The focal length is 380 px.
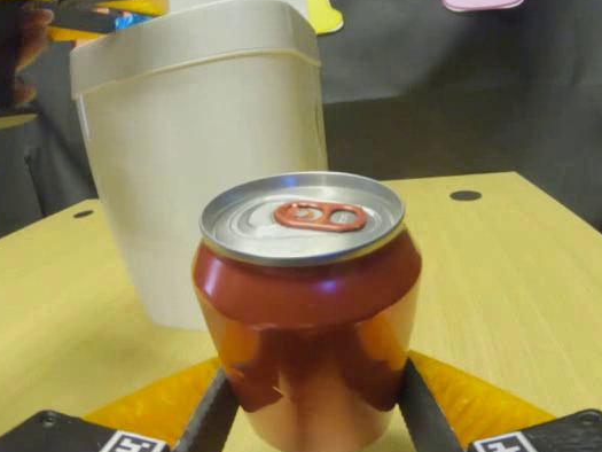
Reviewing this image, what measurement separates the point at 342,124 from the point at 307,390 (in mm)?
660

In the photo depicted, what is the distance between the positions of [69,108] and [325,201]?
110.7 centimetres

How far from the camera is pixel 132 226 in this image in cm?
28.8

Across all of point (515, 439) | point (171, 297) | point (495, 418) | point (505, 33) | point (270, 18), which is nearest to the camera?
point (515, 439)

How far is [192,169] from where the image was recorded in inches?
10.16

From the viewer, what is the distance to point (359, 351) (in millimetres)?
89

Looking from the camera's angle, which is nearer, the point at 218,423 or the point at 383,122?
the point at 218,423

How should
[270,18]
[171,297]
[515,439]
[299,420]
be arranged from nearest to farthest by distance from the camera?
[515,439]
[299,420]
[270,18]
[171,297]

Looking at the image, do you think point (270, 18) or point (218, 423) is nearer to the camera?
point (218, 423)

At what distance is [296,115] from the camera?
0.255m

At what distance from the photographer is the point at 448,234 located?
0.430 m

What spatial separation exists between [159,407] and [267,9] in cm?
26.0

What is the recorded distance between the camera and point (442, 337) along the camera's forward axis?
25.5cm

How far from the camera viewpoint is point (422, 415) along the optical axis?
0.098m

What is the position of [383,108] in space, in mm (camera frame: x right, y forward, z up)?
(157, 649, 254)

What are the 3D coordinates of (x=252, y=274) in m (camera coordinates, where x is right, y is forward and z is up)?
(-0.011, 0.084, -0.013)

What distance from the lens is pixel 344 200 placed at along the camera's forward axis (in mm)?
104

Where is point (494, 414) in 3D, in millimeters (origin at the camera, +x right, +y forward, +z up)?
(57, 85, -67)

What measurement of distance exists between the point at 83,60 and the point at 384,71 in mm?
547

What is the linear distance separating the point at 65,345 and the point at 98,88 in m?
0.278

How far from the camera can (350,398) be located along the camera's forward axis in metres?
0.100

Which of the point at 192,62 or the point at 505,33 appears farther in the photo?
the point at 505,33

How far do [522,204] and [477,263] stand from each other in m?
0.206
